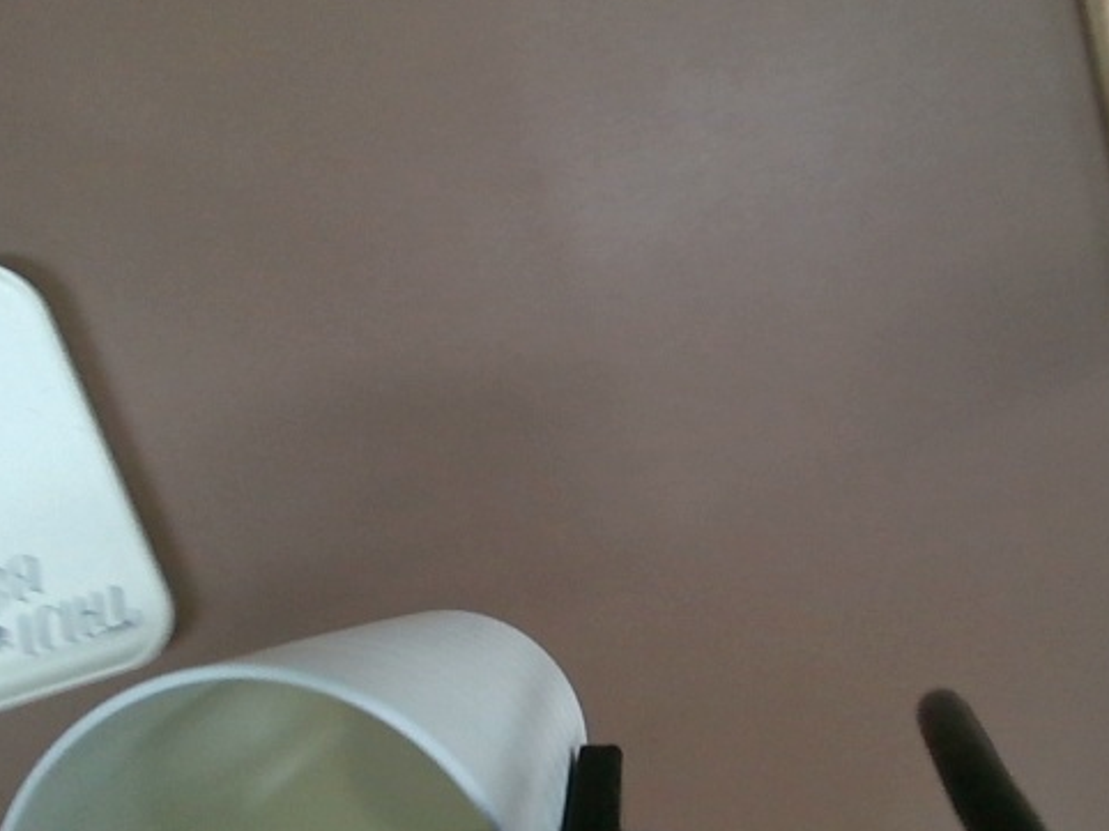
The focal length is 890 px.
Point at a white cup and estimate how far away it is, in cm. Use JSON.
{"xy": [353, 749], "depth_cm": 20.0}
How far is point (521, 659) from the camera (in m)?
0.185
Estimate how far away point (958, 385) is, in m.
0.498
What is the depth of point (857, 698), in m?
0.529
